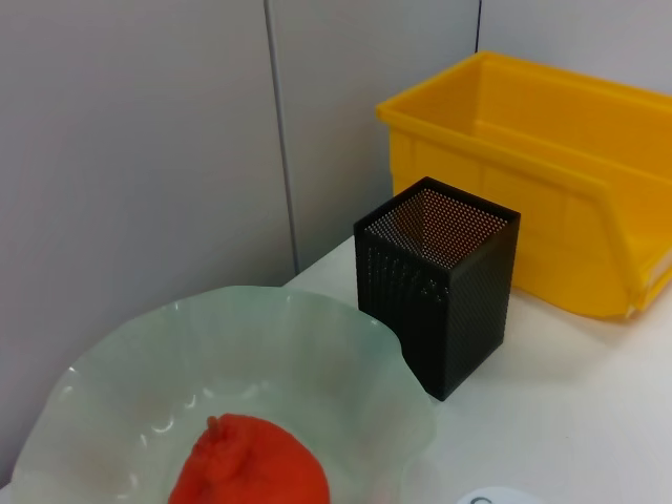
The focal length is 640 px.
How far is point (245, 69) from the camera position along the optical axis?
1.451 feet

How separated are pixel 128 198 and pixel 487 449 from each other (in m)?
0.264

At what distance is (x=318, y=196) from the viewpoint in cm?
56.7

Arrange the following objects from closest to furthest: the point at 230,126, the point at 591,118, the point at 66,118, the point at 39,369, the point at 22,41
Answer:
the point at 22,41 < the point at 66,118 < the point at 39,369 < the point at 230,126 < the point at 591,118

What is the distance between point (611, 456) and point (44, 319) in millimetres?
338

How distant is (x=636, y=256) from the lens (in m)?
0.499

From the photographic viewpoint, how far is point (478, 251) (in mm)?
355

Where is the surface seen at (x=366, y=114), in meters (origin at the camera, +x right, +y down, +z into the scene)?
(0.036, -0.130, 0.595)

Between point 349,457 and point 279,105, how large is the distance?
260mm

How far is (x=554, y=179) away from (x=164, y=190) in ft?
0.814

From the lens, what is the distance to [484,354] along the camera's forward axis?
0.424m

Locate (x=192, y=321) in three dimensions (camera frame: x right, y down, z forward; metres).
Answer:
(-0.087, 0.043, 0.411)

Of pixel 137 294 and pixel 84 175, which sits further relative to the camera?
pixel 137 294

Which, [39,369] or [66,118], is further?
[39,369]

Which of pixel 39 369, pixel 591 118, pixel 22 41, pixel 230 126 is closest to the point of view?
pixel 22 41

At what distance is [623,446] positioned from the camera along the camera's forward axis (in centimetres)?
37.3

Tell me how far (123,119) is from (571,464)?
0.324 meters

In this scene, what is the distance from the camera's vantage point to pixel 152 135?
15.59 inches

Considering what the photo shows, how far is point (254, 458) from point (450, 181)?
25.0cm

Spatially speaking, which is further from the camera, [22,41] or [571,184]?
[571,184]

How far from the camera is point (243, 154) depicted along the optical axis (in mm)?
469

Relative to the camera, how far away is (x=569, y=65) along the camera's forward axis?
75.5cm

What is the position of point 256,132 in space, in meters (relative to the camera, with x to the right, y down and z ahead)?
(-0.053, -0.090, 0.473)
